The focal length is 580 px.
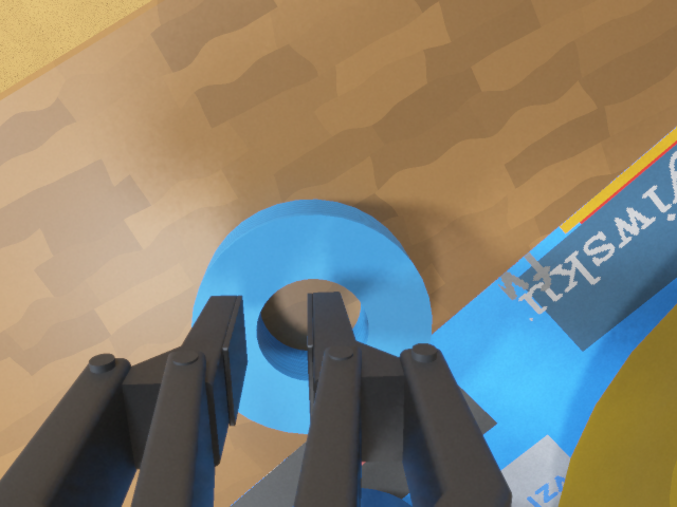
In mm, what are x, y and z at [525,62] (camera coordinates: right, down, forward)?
(52, -53, 165)

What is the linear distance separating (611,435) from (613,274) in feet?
0.17

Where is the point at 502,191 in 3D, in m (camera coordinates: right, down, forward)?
(0.049, -0.019, 0.176)

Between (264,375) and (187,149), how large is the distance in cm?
6.9

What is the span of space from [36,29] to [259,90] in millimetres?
1035

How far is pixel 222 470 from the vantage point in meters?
0.20

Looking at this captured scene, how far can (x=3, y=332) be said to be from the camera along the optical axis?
0.18 meters

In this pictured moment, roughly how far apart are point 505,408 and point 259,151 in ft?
0.39

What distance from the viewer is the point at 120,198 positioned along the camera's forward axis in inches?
6.58

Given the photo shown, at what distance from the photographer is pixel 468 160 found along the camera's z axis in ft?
0.56

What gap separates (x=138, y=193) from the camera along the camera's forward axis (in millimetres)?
167

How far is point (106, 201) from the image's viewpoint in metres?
0.17

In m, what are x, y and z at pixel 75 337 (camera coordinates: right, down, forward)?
(-0.083, 0.027, 0.180)

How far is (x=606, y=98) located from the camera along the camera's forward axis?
170 millimetres

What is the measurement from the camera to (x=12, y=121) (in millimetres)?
158

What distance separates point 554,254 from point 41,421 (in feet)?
0.57

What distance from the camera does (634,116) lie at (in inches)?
6.78
